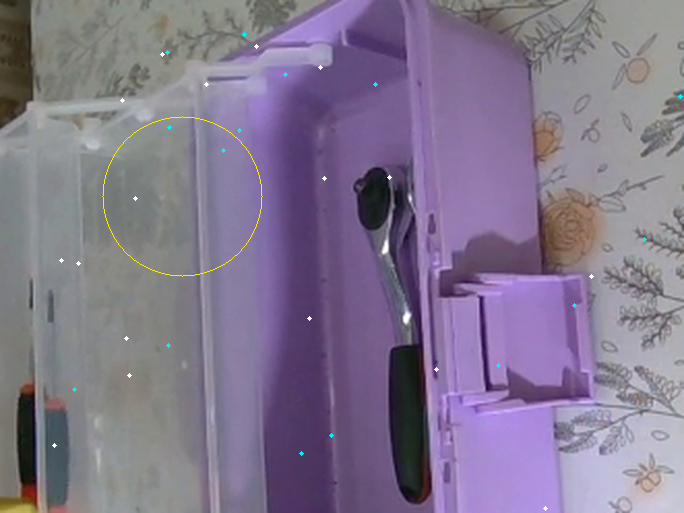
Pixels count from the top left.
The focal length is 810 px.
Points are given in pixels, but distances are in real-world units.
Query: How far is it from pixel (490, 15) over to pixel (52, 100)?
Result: approx 19.1 inches
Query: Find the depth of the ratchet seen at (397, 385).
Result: Roughly 13.8 inches from the viewpoint.
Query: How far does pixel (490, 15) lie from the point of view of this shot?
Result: Pixel (490, 15) sits about 13.4 inches away.
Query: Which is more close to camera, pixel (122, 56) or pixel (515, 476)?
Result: It's pixel (515, 476).
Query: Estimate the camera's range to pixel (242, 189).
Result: 14.5 inches, roughly.
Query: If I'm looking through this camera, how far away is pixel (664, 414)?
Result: 10.6 inches.
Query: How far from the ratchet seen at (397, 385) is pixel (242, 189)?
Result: It comes to 4.4 inches.
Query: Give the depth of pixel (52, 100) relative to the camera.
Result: Roughly 28.3 inches from the viewpoint.
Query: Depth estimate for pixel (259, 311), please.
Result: 15.2 inches.
